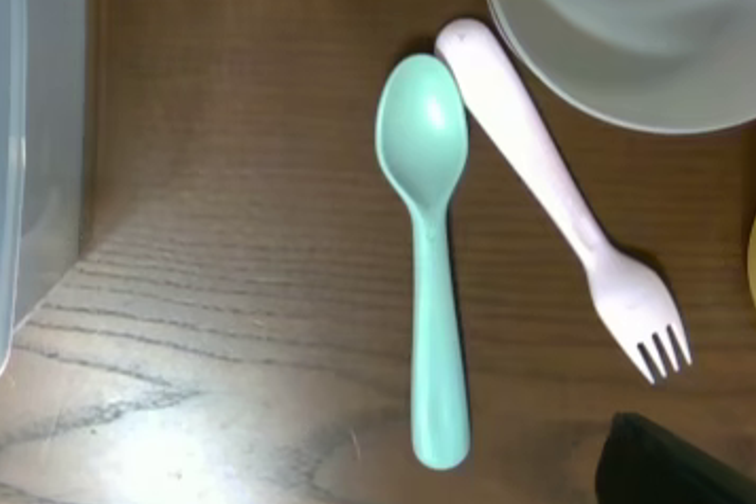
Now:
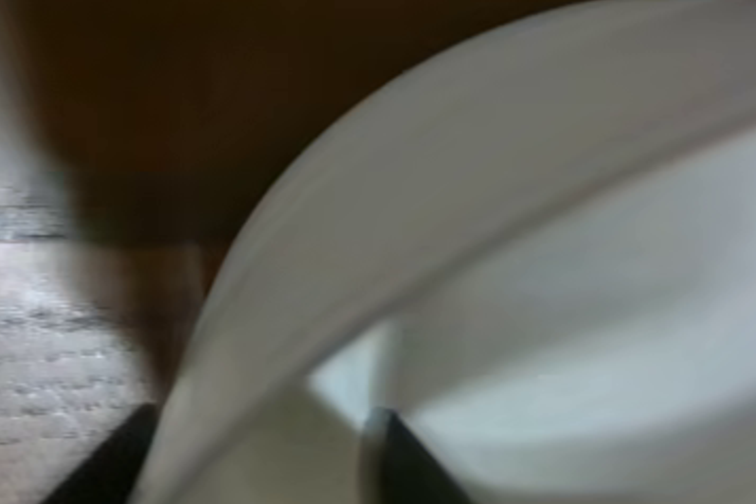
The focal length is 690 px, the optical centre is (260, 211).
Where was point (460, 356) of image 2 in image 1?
out of view
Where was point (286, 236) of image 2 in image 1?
out of view
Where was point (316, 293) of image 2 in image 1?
out of view
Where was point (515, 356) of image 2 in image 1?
out of view
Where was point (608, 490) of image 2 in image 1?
[664, 41]
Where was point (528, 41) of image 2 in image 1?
out of view
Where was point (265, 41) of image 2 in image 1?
out of view
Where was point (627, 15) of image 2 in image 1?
out of view
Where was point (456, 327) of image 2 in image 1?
out of view
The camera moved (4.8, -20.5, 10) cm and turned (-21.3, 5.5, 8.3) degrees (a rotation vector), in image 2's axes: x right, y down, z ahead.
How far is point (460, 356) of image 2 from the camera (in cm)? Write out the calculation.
Same point in image 1: out of view, so can't triangulate
Depth ≈ 9.5 cm
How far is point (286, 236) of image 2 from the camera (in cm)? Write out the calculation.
Same point in image 1: out of view, so can't triangulate
Depth ≈ 8.6 cm
